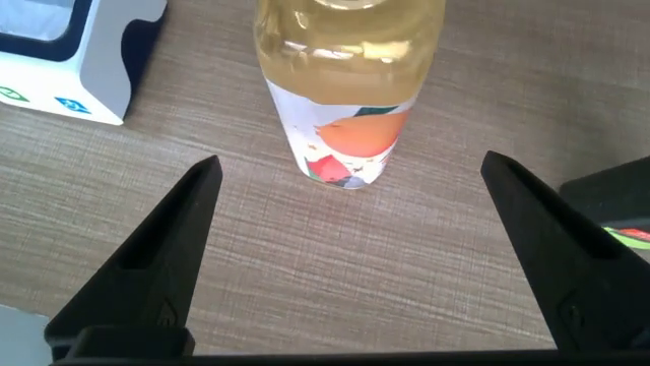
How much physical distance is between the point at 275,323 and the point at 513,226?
0.156 metres

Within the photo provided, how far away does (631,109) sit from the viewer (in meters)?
0.246

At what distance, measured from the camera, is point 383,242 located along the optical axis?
221 mm

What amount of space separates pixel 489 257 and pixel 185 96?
24.4 centimetres

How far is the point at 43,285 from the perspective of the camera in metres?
0.210

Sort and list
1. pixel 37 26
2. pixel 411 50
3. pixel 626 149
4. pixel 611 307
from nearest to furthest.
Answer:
pixel 611 307
pixel 411 50
pixel 37 26
pixel 626 149

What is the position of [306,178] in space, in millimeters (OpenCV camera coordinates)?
(-12, -2, 231)

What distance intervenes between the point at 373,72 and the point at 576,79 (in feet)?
0.783

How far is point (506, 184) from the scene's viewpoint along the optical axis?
0.106 m

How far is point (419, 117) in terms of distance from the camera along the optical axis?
0.243 metres

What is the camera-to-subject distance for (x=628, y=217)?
0.560 feet

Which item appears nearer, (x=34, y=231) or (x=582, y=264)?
(x=582, y=264)

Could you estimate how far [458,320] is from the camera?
211 mm

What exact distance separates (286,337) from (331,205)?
0.088 metres

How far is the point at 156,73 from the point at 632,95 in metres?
0.360

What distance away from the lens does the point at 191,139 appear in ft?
0.776

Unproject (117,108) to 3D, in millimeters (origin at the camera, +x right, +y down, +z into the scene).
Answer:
(-139, -49, 221)

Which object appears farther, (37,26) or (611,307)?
(37,26)

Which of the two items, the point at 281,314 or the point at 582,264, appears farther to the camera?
the point at 281,314

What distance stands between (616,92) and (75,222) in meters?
0.401

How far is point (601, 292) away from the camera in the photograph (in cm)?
7.0

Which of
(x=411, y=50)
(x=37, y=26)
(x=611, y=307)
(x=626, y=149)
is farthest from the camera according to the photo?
(x=626, y=149)

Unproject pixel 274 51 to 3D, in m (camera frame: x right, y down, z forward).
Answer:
(-0.015, -0.040, 0.102)
